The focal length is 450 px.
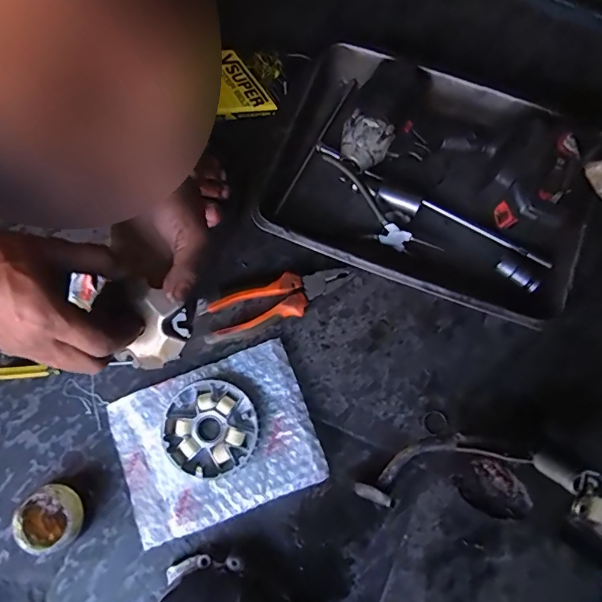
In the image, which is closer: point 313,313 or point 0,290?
point 0,290

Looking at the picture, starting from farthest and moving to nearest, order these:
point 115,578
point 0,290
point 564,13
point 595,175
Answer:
point 564,13
point 115,578
point 0,290
point 595,175

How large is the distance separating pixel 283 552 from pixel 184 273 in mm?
293

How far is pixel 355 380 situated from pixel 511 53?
1.540ft

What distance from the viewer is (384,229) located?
1.629 feet

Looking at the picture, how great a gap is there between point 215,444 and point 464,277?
31.7cm

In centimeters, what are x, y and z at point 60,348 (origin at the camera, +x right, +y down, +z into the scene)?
(-17.0, 3.4, 32.1)

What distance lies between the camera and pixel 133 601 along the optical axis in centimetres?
44.3

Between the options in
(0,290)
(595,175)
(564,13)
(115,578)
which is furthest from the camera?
(564,13)

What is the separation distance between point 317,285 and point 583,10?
1.501 ft

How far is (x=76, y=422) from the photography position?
478mm

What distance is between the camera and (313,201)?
0.53 metres

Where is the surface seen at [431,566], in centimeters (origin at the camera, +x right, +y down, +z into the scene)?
(12.9, 26.3, 44.9)

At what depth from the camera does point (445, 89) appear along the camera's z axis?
20.51 inches

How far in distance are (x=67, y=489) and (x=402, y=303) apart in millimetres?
388

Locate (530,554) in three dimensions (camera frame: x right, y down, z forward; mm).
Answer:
(227, 252, 450)

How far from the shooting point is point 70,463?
0.47 metres

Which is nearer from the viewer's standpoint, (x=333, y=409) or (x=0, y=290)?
(x=0, y=290)

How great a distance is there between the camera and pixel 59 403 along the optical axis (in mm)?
483

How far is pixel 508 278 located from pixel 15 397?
0.54m

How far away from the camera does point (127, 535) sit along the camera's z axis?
1.500ft

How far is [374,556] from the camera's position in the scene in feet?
1.47

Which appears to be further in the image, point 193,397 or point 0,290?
point 193,397
